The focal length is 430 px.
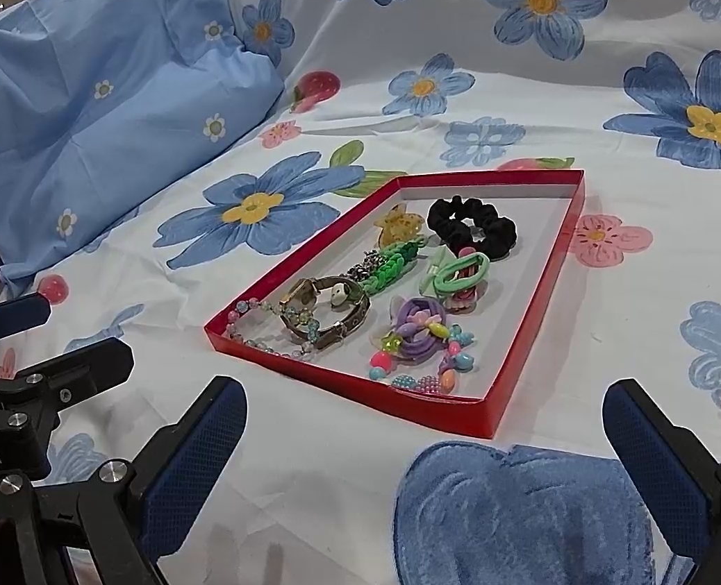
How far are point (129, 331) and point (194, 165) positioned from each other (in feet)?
1.66

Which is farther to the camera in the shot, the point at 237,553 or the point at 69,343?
the point at 69,343

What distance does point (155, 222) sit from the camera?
0.58m

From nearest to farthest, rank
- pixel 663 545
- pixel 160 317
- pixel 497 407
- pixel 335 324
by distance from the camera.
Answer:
pixel 663 545, pixel 497 407, pixel 335 324, pixel 160 317

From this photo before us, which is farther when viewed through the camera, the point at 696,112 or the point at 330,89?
the point at 330,89

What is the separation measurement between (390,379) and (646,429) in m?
0.17

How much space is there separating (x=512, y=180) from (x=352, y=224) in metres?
0.17

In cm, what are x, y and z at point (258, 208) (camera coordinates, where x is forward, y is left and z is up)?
(53.1, 13.2, 10.5)

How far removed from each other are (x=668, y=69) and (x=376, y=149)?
0.44 metres

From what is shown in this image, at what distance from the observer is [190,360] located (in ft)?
0.83

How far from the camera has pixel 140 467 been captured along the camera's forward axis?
0.07 metres

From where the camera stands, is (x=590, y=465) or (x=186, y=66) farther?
(x=186, y=66)

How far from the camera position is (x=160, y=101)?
687 mm

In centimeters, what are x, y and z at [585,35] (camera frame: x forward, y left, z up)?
(45.2, -30.2, 35.5)

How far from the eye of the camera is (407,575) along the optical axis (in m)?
0.13

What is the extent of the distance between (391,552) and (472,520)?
0.110ft

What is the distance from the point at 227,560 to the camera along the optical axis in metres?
0.15

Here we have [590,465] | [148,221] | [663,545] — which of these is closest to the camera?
[663,545]

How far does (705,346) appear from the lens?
0.19m

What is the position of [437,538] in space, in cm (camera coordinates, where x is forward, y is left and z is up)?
(14.0, -2.6, -9.4)

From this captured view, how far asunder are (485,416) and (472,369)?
54 mm

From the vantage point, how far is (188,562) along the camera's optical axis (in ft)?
0.49

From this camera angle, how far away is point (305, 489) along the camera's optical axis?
0.551 feet
